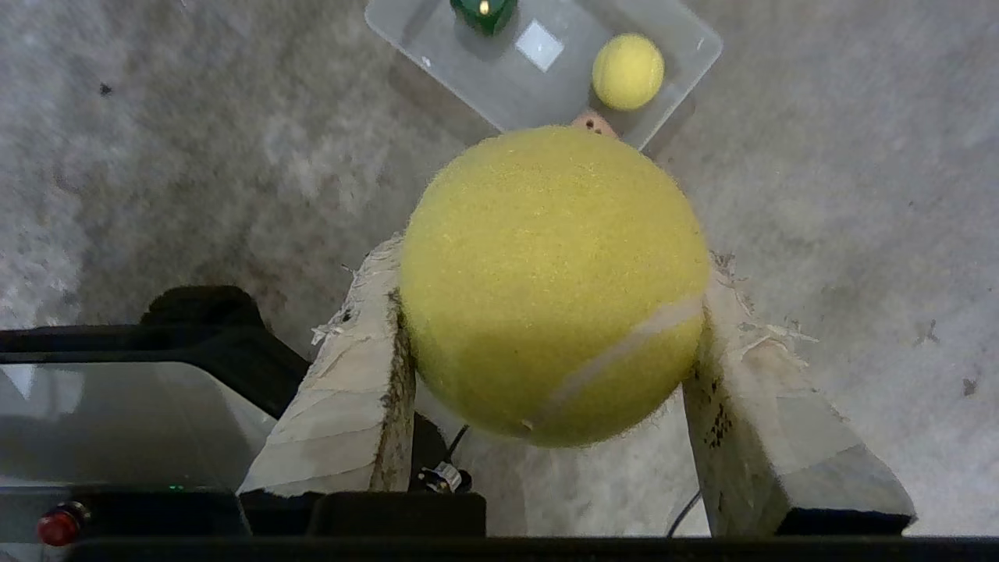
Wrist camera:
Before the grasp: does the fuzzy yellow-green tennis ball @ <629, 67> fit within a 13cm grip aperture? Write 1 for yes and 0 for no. 1
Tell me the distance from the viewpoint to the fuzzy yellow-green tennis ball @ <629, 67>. I'd say 449mm.
